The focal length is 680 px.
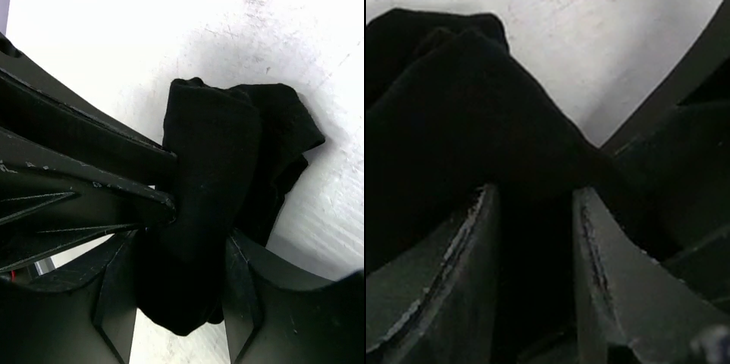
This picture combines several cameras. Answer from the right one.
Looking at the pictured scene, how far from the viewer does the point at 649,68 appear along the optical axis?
221mm

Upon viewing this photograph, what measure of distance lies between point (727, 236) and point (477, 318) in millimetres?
52

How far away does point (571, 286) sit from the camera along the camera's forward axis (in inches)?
6.40

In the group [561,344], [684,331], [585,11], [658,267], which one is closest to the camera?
[684,331]

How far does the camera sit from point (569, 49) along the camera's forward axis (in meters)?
0.204

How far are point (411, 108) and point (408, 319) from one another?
7.3cm

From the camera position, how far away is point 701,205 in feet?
0.606

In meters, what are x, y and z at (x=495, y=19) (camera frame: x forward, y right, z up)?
(0.187, -0.015, 0.045)

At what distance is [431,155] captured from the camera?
0.483ft

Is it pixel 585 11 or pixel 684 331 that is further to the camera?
pixel 585 11

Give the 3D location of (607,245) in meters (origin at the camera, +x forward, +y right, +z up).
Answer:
(0.107, 0.009, -0.010)

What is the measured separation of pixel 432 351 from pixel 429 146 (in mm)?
76

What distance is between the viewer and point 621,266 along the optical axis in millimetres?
98

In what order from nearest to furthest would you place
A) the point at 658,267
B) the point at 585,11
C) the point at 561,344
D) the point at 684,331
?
1. the point at 684,331
2. the point at 658,267
3. the point at 561,344
4. the point at 585,11

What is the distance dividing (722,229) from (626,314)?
0.063 metres

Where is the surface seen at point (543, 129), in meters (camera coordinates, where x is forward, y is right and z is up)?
(0.153, -0.001, 0.012)

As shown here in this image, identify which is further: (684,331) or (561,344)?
(561,344)

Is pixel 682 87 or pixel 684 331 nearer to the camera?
pixel 684 331

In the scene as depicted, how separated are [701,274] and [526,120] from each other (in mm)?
50

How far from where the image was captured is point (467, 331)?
10.2cm

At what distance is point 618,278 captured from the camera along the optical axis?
94 mm

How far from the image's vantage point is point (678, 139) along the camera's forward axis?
0.171m

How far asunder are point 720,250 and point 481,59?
0.210ft
